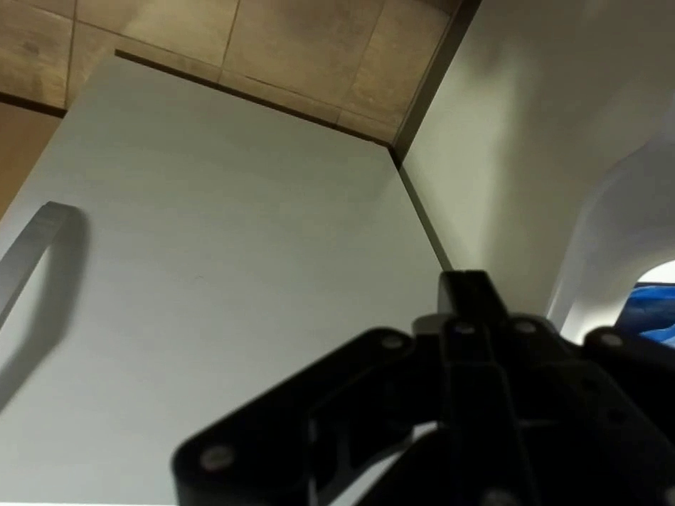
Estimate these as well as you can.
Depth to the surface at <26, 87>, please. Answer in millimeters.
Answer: 1392 mm
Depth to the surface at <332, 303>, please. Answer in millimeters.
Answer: 864 mm
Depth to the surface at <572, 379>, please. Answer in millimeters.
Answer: 96 mm
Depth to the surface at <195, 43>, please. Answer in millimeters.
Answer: 1389 mm
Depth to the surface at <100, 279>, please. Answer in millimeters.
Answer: 716 mm
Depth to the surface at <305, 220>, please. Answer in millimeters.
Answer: 1035 mm
